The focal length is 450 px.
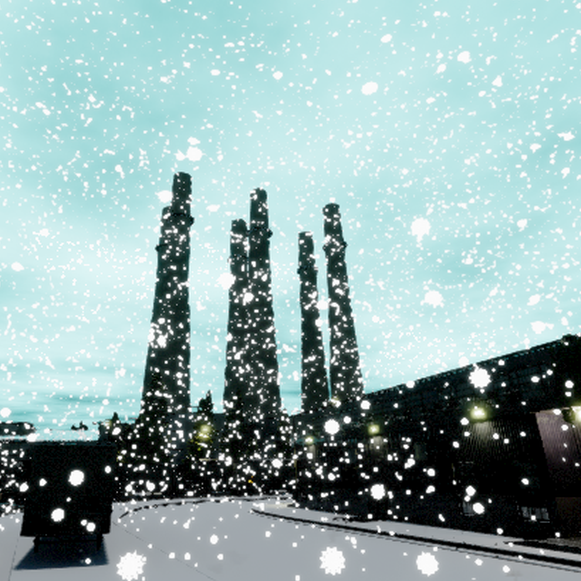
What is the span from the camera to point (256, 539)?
2197 centimetres

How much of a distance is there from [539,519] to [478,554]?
167 inches

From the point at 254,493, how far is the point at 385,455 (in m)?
43.5

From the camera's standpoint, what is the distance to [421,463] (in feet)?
88.6

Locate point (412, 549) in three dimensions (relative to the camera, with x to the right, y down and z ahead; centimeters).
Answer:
(497, 1092, 1940)

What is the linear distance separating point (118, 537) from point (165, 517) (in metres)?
12.8

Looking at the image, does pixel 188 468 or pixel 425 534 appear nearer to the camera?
pixel 425 534

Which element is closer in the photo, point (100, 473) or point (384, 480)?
point (100, 473)

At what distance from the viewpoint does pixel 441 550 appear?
1911 cm

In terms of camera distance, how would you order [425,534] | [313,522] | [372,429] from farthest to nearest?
[372,429], [313,522], [425,534]

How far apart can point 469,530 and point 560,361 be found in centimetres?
976

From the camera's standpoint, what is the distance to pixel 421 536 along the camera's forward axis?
21082 mm

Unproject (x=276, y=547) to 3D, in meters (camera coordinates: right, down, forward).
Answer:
(-0.72, 11.19, 19.36)

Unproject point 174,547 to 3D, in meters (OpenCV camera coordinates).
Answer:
(-5.14, 11.28, 19.05)

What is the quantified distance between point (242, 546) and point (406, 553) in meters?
6.90

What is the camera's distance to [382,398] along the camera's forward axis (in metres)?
31.0

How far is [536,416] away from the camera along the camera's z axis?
21.1m

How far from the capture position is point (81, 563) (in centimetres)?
1389

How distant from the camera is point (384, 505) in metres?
29.0

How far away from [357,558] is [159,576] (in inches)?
310

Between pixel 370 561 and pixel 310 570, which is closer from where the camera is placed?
pixel 310 570

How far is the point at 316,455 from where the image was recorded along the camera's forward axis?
38.0 metres

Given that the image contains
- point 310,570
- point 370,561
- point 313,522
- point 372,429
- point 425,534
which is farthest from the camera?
point 372,429
